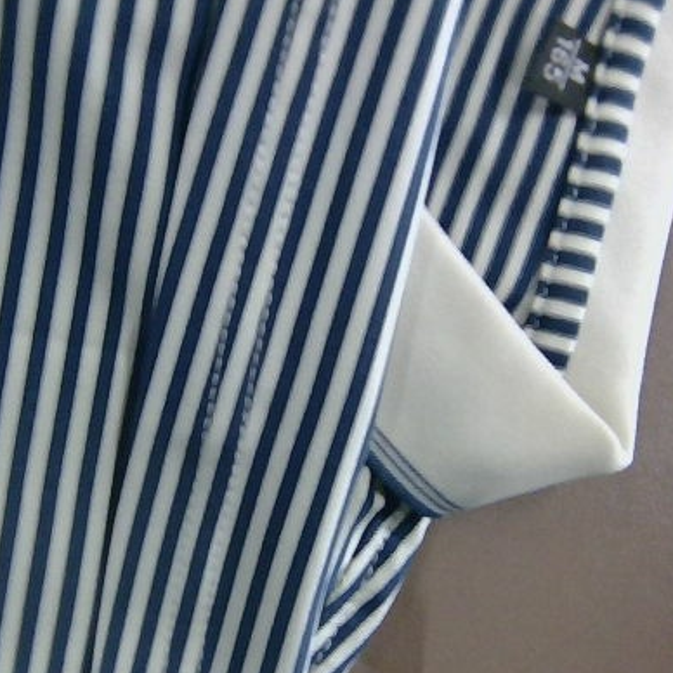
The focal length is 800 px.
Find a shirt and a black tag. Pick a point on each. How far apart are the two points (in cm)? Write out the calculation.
Shirt: at (118, 307), depth ≈ 14.6 cm
Black tag: at (562, 68), depth ≈ 15.8 cm
Gap across the image ≈ 9.8 cm
Depth gap = 15.8 − 14.6 = 1.2 cm
Straight-line distance = √(gap across the image² + depth gap²) = √(9.8² + 1.2²) = 9.9 cm
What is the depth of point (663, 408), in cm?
18.4
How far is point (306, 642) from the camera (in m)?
0.151
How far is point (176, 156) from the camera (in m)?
0.143
